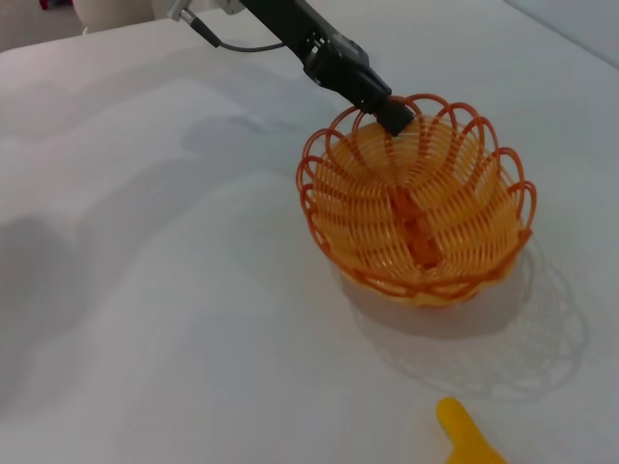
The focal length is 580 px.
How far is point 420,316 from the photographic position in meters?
0.34

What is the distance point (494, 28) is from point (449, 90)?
14.5 centimetres

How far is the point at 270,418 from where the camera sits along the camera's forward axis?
11.64 inches

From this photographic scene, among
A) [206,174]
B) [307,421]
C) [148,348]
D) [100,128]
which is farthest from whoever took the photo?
[100,128]

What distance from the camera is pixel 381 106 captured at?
378 mm

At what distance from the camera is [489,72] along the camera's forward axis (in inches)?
21.74

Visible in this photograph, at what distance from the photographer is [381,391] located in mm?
303

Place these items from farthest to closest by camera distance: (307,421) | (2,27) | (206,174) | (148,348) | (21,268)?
(2,27) → (206,174) → (21,268) → (148,348) → (307,421)

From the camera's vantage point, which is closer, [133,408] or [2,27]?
[133,408]

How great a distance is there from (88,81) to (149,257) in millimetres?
296

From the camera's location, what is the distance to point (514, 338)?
1.055 ft

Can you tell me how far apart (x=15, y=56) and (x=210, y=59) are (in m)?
0.23

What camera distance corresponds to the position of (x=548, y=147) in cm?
45.3

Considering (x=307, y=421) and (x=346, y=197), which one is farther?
(x=346, y=197)

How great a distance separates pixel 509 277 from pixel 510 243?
29mm

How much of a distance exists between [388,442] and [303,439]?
0.135 ft

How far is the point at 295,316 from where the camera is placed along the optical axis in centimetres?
34.5

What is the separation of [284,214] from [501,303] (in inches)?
6.31

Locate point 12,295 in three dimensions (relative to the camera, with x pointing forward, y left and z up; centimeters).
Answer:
(37.7, 19.4, -4.0)

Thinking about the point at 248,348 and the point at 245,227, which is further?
the point at 245,227

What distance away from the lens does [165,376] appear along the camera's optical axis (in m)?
0.32

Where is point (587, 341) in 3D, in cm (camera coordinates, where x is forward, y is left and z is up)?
(31.6, -14.5, -5.8)

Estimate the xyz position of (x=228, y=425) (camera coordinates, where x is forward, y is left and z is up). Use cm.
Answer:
(29.5, 4.3, -9.6)
